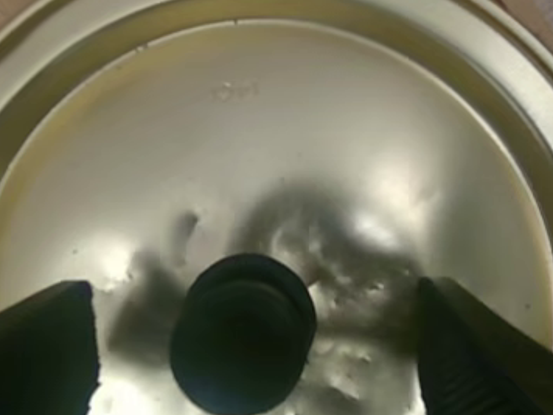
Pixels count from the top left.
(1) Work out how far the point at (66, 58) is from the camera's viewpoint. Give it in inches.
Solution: Somewhere near 5.4 inches.
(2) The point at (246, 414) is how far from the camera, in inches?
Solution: Looks like 4.3 inches.
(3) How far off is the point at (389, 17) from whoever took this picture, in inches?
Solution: Approximately 5.1 inches.
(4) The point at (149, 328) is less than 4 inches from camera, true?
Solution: No.
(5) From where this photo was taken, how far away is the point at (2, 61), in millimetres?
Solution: Maybe 136 millimetres.
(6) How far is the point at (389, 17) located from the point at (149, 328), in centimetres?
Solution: The distance is about 8.6 centimetres.
